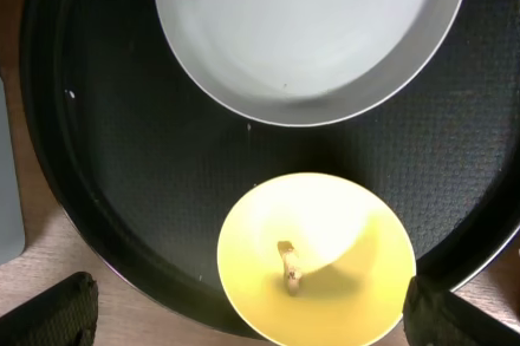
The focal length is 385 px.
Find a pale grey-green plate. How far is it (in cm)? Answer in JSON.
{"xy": [311, 25], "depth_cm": 25.0}
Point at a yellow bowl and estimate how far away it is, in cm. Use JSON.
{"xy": [334, 298], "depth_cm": 27.0}
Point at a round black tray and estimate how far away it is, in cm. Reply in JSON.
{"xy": [512, 155], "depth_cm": 23.8}
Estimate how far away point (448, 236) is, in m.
0.257
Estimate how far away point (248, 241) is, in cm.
26.8
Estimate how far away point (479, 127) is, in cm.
24.0
